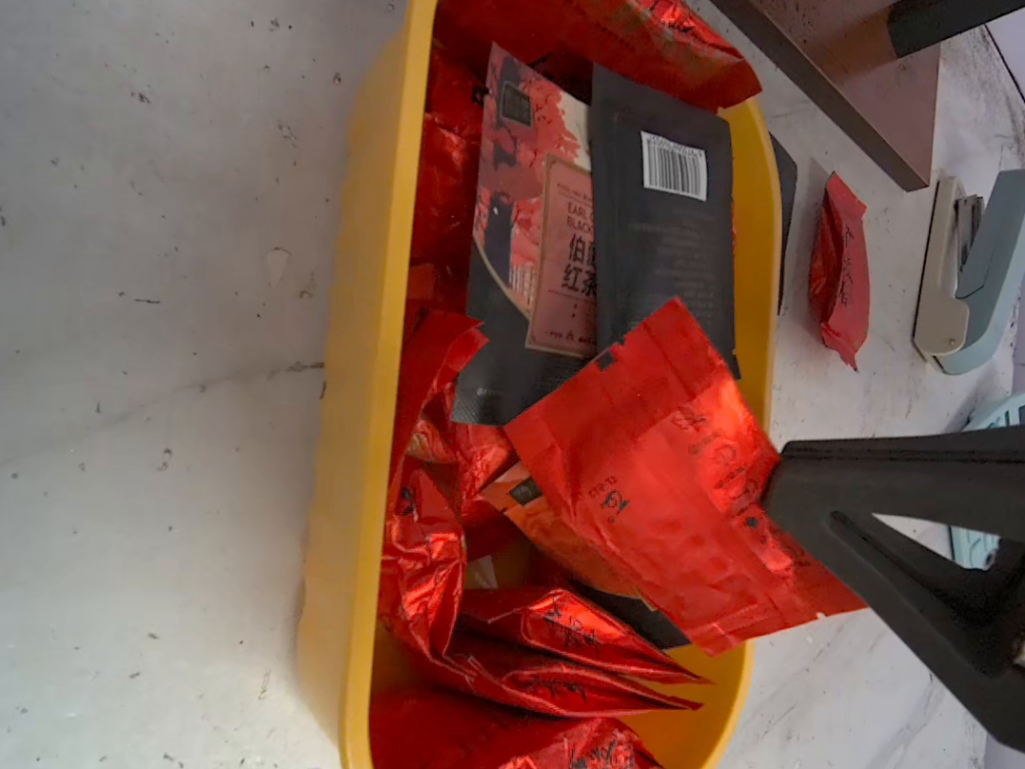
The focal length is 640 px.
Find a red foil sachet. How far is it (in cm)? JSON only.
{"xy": [644, 446], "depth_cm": 16.5}
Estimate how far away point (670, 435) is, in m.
0.16
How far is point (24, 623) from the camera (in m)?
0.16
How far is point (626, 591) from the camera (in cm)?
20.9
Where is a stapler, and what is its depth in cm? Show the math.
Position in the image: (980, 240)
Edges: (962, 373), (990, 193)
Size in pixels = √((990 - 962)² + (373 - 193)²) = 182 px
Physical size ≈ 13.5 cm
Depth = focal length × physical size / size in pixels = 640 × 13.5 / 182 = 47.5 cm
